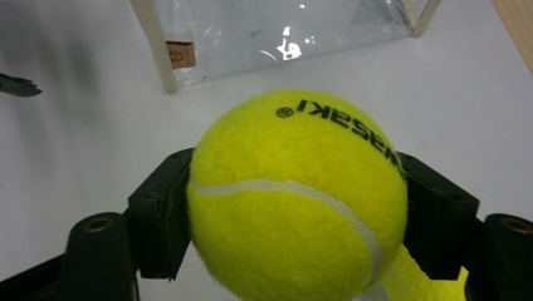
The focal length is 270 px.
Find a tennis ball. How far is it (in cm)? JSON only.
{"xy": [297, 190], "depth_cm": 6.1}
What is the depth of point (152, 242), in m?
0.068
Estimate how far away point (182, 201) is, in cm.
7.8
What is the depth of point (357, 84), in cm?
24.9
